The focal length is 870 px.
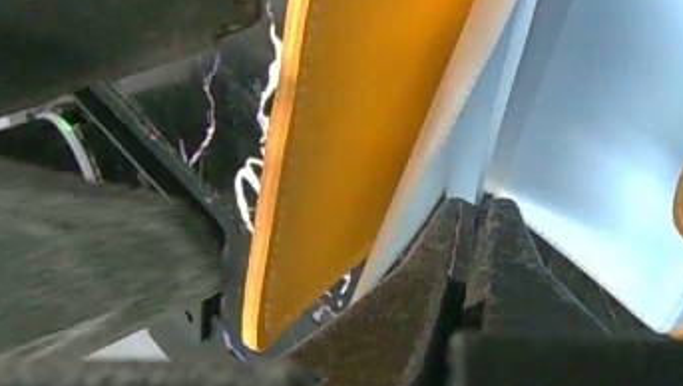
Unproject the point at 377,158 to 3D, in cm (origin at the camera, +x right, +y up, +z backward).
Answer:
(0.7, 0.7, -16.2)

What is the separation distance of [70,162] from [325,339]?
34.4cm

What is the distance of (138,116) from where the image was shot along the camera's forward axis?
396 mm

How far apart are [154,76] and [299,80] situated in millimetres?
247

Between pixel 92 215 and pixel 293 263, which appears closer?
pixel 92 215

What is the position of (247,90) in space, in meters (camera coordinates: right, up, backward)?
(-0.031, 0.036, -0.313)

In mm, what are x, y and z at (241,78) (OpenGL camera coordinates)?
(-34, 41, -314)

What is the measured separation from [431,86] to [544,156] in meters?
0.031

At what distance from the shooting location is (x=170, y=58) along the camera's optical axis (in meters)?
0.165

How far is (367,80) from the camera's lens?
146mm

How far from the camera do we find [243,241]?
362mm

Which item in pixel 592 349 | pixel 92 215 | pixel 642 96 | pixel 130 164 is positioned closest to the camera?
pixel 592 349

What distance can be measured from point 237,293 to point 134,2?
0.783 ft

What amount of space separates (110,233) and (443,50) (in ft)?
0.253

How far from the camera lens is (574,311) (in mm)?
92

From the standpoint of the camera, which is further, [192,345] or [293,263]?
[192,345]

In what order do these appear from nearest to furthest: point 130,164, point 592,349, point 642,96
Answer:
point 592,349
point 642,96
point 130,164

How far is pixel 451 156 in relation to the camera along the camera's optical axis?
160mm

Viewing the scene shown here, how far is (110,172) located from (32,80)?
25.0 cm

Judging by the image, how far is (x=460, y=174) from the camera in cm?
16.4

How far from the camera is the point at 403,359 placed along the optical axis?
3.16 inches

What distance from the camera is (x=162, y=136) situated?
387mm
